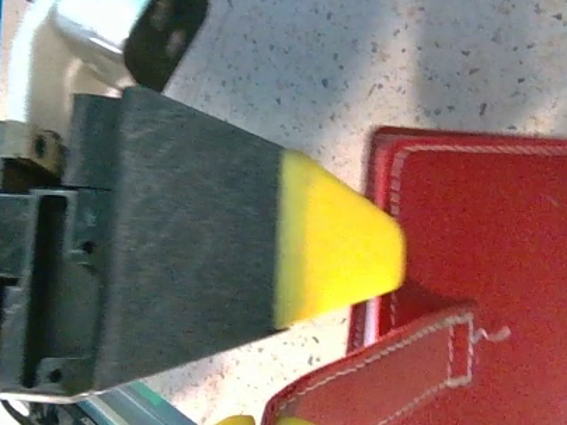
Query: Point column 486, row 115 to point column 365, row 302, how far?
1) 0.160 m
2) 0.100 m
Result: 2
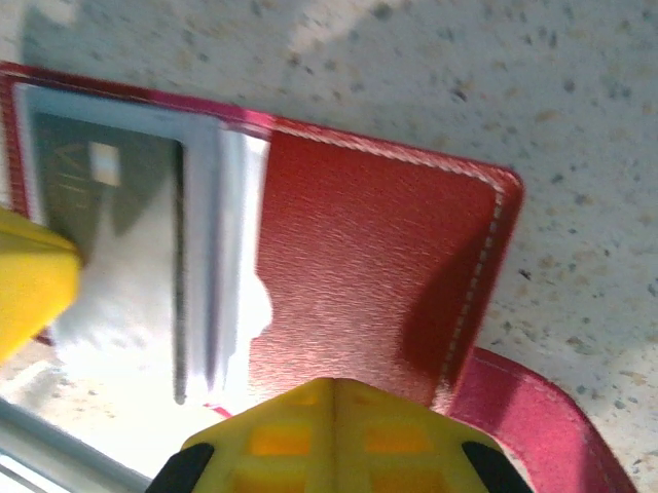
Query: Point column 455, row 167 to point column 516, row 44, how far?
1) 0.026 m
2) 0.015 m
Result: 1
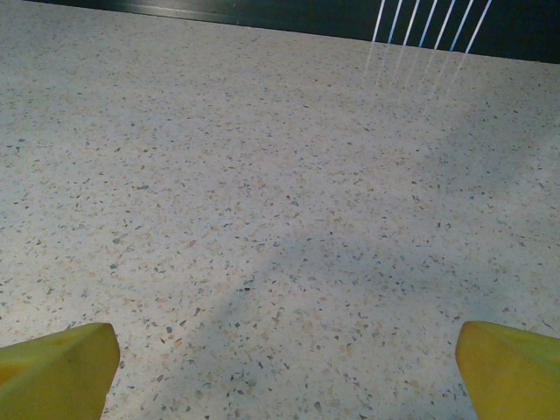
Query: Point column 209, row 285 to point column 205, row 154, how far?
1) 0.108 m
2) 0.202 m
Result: 1
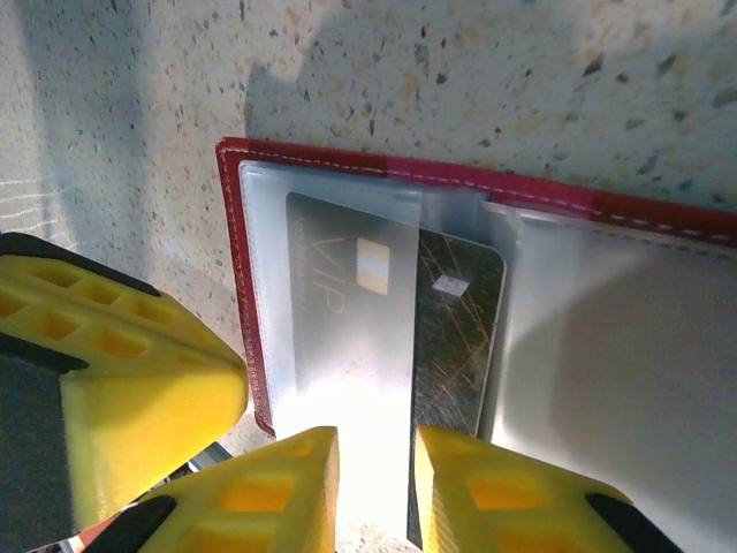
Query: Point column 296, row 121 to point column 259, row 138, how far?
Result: 0.017 m
